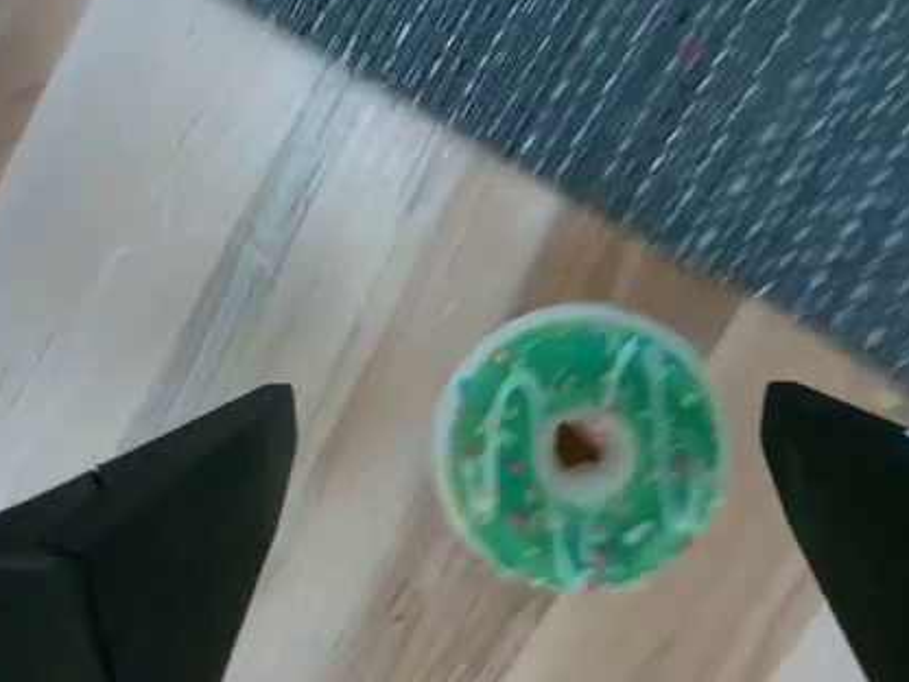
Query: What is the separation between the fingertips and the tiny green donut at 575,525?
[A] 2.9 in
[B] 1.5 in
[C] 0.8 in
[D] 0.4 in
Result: C
